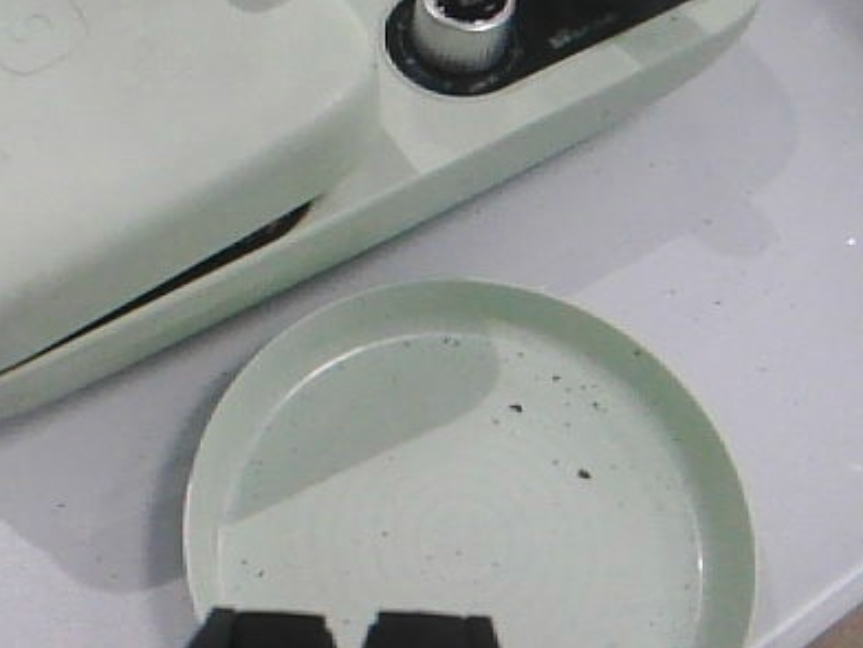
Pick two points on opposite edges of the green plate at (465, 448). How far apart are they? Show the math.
True size ≈ 18.4 cm
Edges: (232, 385), (744, 631)
Apparent size = √((744 − 232)² + (631 − 385)²) = 568 px
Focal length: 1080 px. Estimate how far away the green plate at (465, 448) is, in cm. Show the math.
Distance from the camera = focal length × true size / apparent size = 1080 × 18.4 / 568 = 35.0 cm
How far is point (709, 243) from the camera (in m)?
0.427
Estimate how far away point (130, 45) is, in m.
0.306
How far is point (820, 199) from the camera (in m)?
0.440
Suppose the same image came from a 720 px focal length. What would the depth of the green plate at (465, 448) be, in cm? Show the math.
Distance from the camera = focal length × true size / apparent size = 720 × 18.4 / 568 = 23.3 cm
